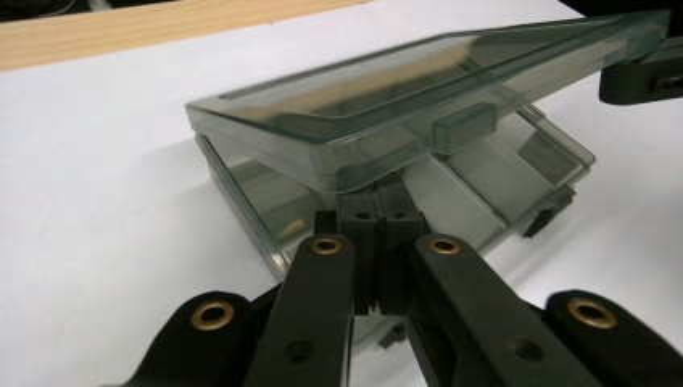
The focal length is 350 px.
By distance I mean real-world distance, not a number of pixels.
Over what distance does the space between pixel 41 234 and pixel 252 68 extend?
0.174 meters

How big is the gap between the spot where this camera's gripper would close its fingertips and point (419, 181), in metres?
0.097

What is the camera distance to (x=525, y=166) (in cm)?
20.1

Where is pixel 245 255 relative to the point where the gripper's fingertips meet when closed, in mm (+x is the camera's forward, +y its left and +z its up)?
(70, 60, -30)

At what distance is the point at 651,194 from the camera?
0.265 m

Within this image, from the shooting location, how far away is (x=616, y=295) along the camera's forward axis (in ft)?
0.676

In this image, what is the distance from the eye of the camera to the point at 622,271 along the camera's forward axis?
21.7 centimetres

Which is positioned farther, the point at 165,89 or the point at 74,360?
the point at 165,89

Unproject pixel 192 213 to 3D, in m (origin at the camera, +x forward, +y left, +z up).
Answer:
(0.191, 0.082, -0.011)

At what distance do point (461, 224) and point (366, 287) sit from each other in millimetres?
124

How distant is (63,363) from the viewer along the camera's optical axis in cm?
14.1

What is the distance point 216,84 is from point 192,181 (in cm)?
8.9

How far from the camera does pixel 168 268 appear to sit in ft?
0.561

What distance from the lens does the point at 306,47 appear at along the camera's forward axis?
30.1 cm

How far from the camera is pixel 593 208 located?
0.246 meters

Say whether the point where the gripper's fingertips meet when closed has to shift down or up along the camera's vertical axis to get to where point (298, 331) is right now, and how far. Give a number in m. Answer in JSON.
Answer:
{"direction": "down", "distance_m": 0.019}

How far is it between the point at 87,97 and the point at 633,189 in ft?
1.301

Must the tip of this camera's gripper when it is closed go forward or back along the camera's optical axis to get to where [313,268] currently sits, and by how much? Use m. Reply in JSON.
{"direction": "back", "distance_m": 0.046}

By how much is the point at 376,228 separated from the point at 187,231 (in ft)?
0.449

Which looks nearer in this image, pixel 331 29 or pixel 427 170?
pixel 427 170

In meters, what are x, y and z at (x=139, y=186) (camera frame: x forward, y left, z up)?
(0.195, 0.114, 0.004)

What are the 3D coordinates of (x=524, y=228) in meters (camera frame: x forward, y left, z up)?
(0.222, -0.116, -0.022)

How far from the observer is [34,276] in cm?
15.8

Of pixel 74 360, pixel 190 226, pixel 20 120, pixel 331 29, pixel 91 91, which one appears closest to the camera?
pixel 74 360

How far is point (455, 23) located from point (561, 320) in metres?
0.386

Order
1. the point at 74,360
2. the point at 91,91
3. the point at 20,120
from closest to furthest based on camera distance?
the point at 74,360
the point at 20,120
the point at 91,91

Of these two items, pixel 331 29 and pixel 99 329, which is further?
pixel 331 29
